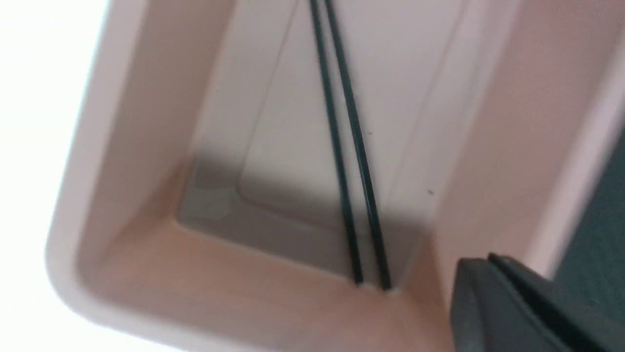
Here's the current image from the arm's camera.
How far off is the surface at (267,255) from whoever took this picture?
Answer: 29.7 centimetres
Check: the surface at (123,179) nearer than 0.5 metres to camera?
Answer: yes
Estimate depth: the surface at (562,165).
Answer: 21.9 centimetres
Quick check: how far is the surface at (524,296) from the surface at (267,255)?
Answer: 21.6 centimetres
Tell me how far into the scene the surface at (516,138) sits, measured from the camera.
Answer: 25.3 centimetres
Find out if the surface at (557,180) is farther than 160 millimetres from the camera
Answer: yes
